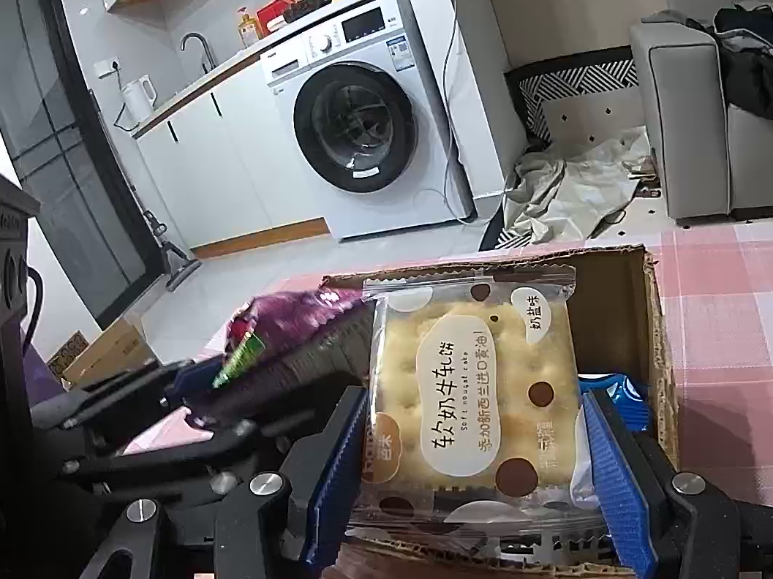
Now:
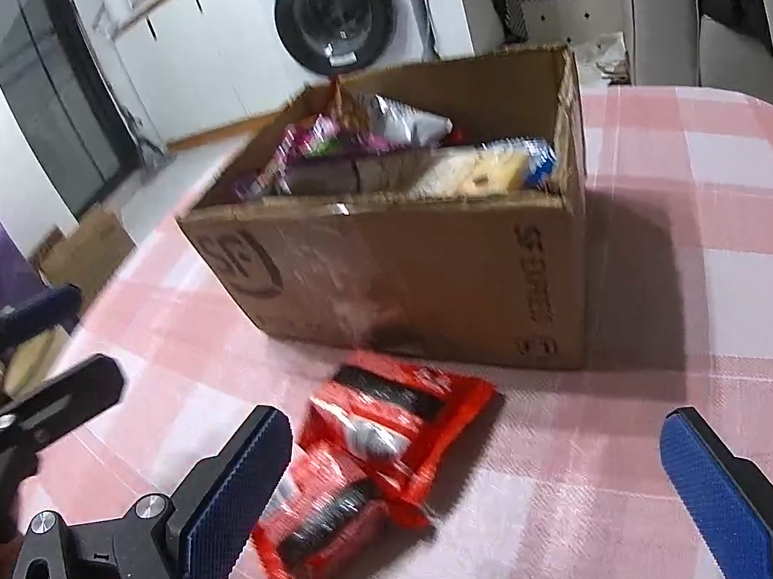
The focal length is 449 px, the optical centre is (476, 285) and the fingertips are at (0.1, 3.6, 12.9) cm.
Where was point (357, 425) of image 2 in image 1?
out of view
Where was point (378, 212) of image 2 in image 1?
[460, 566]
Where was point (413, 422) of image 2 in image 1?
out of view
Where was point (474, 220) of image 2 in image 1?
out of view
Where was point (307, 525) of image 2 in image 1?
out of view
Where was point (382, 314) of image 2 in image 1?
out of view
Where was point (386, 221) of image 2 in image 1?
[465, 571]
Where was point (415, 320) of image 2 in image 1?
out of view
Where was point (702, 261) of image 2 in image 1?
out of view
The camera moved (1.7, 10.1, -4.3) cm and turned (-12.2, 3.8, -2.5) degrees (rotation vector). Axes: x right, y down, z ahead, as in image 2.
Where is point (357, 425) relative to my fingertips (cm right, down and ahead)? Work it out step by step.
In image 1: out of view, so can't triangulate
Estimated depth ≈ 22.6 cm
Right of the camera ≈ -6.3 cm
Down from the camera ≈ 7.5 cm
Offset = (right, down, depth) - fingertips = (-6.3, 7.5, 22.6) - (0.1, 3.6, 12.9) = (-6.4, 3.9, 9.7) cm
Between the fingers? no
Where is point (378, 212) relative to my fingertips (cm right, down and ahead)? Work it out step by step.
In image 1: (460, 566)
Lens distortion: too large to triangulate
Estimated depth ≈ 18.8 cm
Right of the camera ≈ -4.2 cm
Down from the camera ≈ -3.2 cm
Offset = (right, down, depth) - fingertips = (-4.2, -3.2, 18.8) - (0.1, 3.6, 12.9) = (-4.3, -6.8, 5.9) cm
Between the fingers? no
